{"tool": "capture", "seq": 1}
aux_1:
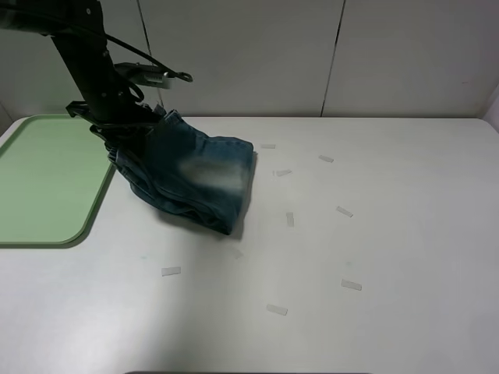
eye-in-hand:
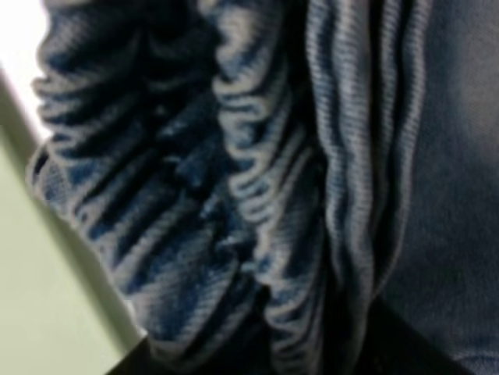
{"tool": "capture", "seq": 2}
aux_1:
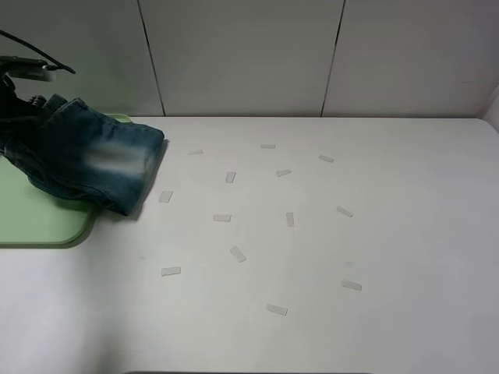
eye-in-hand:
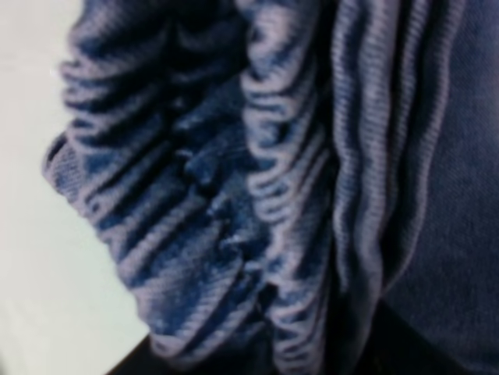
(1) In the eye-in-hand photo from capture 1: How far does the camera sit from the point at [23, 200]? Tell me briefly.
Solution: About 20.2 centimetres.
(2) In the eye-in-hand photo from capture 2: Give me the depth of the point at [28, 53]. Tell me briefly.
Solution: It's about 19.6 centimetres away.
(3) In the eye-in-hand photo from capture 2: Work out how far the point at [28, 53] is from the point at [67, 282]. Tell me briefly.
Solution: Close to 10.3 centimetres.
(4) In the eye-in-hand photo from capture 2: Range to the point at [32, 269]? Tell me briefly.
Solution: I'd estimate 22.1 centimetres.
